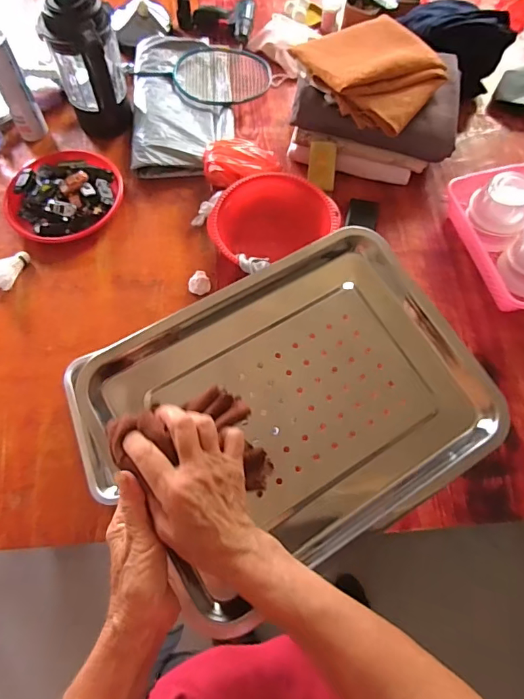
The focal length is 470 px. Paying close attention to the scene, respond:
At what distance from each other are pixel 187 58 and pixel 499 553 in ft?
5.096

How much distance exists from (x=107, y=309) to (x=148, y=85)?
0.601 m

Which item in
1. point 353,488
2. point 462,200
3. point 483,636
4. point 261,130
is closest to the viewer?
point 353,488

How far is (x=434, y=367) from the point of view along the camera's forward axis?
47.8 centimetres

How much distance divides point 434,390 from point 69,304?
2.361ft

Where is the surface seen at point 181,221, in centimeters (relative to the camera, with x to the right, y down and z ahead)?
(-17.4, -27.7, 99.0)

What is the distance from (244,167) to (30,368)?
58.7cm

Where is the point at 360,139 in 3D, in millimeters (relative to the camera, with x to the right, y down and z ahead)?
(204, -439, 970)

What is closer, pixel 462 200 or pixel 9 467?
pixel 9 467

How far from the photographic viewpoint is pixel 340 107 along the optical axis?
36.00 inches

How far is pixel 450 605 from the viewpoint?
1419 millimetres

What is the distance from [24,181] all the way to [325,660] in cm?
103.5

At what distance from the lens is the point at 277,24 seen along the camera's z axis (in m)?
1.188

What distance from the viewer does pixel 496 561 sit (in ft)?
4.425

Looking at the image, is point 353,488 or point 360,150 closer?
point 353,488

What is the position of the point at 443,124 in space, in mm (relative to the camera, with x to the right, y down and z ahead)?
(364, -455, 951)

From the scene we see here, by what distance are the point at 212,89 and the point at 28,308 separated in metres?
0.699

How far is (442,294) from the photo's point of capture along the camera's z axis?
3.005 feet

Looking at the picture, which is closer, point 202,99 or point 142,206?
point 142,206

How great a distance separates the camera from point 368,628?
333 mm

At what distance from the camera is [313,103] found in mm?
934

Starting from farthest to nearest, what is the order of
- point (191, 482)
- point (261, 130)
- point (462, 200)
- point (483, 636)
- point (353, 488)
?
point (483, 636) → point (261, 130) → point (462, 200) → point (353, 488) → point (191, 482)

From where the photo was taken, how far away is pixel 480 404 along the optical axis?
0.467 m
